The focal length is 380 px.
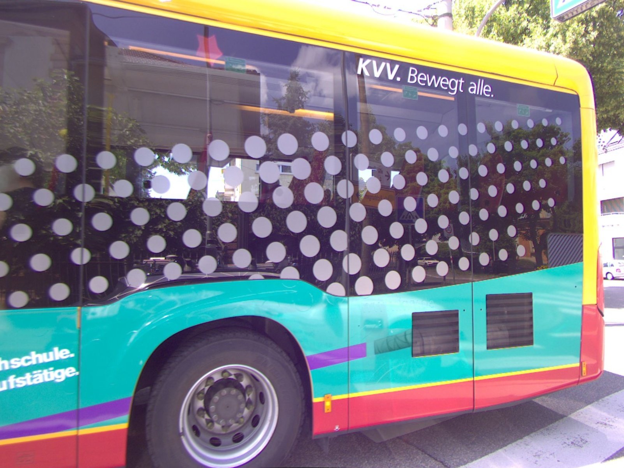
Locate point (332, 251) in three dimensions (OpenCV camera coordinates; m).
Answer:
(0.13, 0.11, 2.43)

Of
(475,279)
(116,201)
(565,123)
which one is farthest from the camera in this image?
(565,123)

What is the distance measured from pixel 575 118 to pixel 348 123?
221cm

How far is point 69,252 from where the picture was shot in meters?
2.01

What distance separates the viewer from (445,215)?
9.16 ft

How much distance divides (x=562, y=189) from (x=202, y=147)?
2.99 metres

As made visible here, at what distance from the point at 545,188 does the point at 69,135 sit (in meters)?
3.74

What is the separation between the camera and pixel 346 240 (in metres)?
2.56

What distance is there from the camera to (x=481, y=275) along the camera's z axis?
2909 millimetres

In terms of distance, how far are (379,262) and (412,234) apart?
34cm

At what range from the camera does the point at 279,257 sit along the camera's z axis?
237 centimetres

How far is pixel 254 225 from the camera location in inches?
92.4

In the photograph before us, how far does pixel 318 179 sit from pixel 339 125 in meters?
0.39

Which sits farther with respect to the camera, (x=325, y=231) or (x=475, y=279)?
(x=475, y=279)

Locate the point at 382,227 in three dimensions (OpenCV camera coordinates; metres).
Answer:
(0.48, -0.04, 2.63)

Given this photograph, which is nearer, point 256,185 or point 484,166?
point 256,185

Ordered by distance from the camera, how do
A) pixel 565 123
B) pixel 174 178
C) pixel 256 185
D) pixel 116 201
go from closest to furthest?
pixel 116 201, pixel 174 178, pixel 256 185, pixel 565 123

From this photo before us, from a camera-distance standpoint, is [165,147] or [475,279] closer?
[165,147]

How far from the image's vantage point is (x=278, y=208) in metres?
2.35

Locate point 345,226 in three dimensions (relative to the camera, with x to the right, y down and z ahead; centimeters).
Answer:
(22, -4, 249)

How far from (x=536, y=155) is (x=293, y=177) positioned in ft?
7.74

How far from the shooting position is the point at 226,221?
2253mm

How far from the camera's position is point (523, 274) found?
3055 mm
